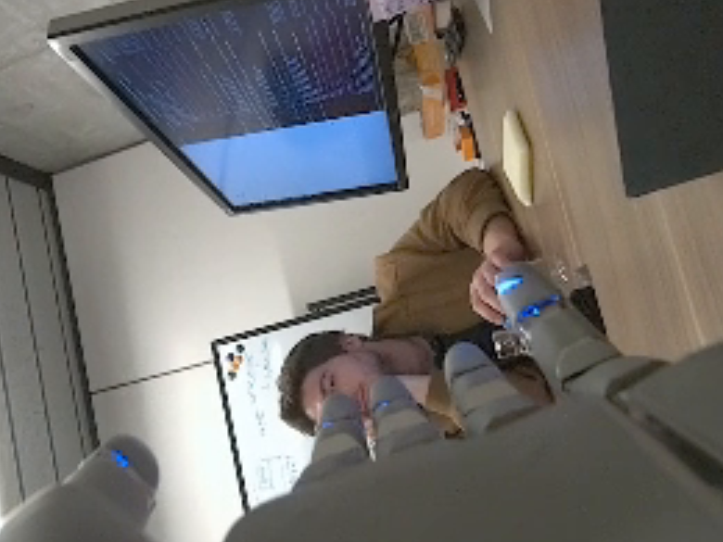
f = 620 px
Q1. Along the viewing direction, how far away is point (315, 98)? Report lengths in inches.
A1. Approx. 33.7 in.

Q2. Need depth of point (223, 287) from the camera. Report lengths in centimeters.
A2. Approx. 232.5 cm.

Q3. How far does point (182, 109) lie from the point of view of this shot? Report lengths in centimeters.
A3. Approx. 82.5 cm.

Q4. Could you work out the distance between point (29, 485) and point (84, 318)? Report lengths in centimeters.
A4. Approx. 68.3 cm.

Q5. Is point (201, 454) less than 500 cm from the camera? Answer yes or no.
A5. Yes.

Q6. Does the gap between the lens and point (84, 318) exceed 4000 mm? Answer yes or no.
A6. No.

